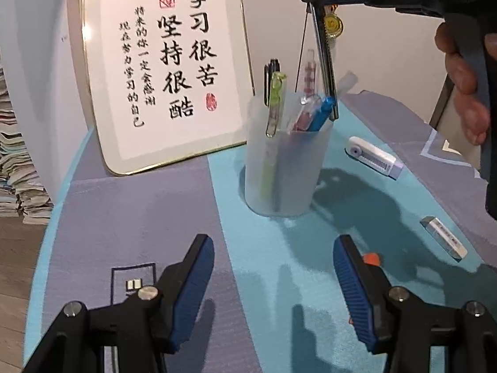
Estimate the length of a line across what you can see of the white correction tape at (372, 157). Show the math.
Actual span ≈ 7.8 cm
Edges: (346, 142), (401, 172)
Apparent span = √((401 - 346)² + (172 - 142)²) = 63 px
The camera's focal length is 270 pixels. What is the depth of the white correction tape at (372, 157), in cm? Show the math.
Depth = focal length × actual span / apparent span = 270 × 7.8 / 63 = 33.4 cm
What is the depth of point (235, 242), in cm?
22.3
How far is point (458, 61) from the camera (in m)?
0.103
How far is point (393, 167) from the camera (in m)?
0.308
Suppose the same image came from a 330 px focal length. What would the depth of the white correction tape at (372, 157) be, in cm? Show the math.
Depth = focal length × actual span / apparent span = 330 × 7.8 / 63 = 40.9 cm
